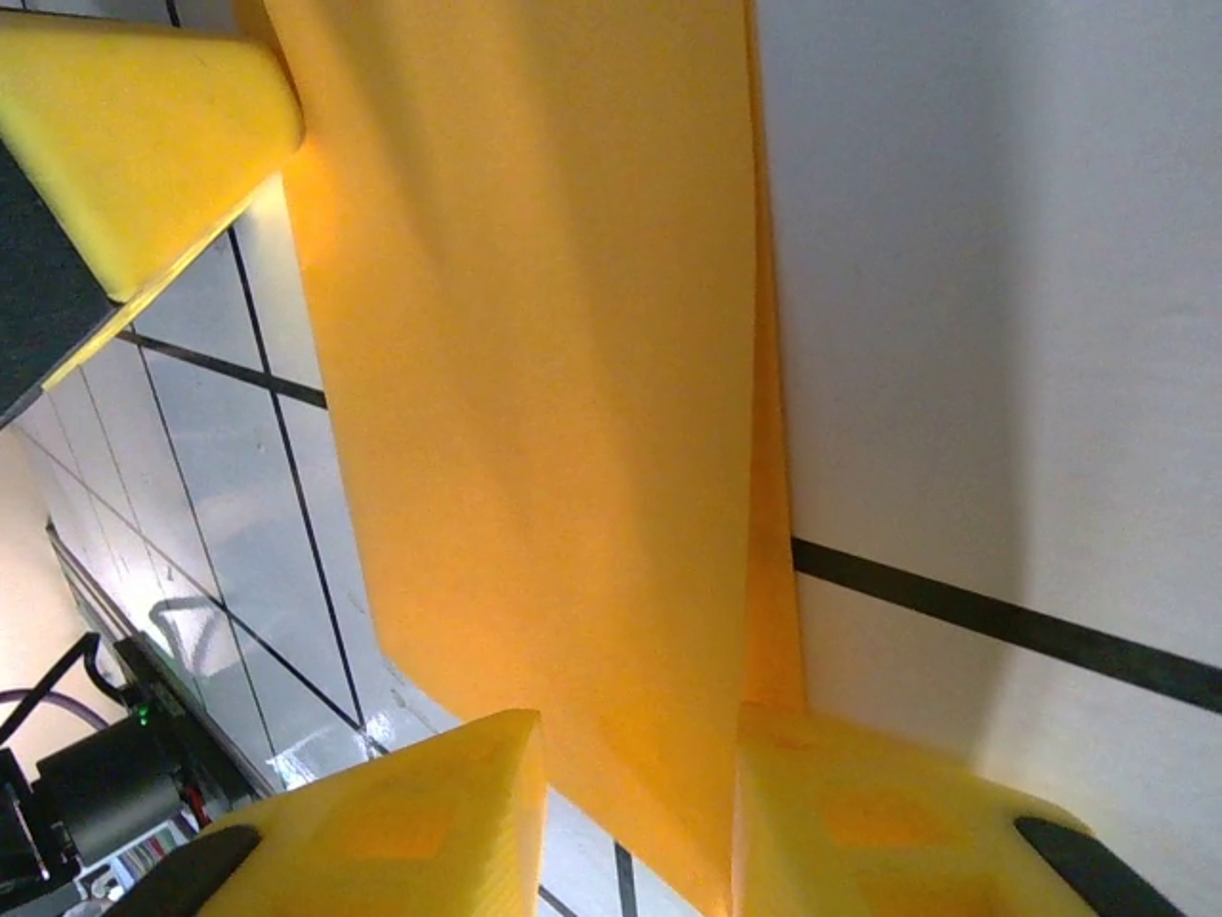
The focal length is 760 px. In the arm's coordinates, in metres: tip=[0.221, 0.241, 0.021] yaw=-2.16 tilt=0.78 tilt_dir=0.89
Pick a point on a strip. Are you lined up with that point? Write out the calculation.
Strip: at (1165, 673)
Where the gripper would land if it went straight down: (680, 704)
Gap right in the image ≈ 0.048 m
Gap up in the image ≈ 0.029 m
Image right, in the arm's axes = (cos(yaw), sin(yaw)) = (cos(-2.16), sin(-2.16)) = (-0.556, -0.831)
Image up, in the arm's axes = (-sin(yaw), cos(yaw)) = (0.831, -0.556)
Move = gap right × image right + gap up × image up = 0.048 × (-0.556, -0.831) + 0.029 × (0.831, -0.556) = (-0.003, -0.056) m
New position = tip + move = (0.221, 0.241) + (-0.003, -0.056) = (0.218, 0.185) m
Length of the move = √((-0.003)² + (-0.056)²) = 0.056 m
Lined up (within 0.02 m)? 0.056 ≥ 0.02, so no
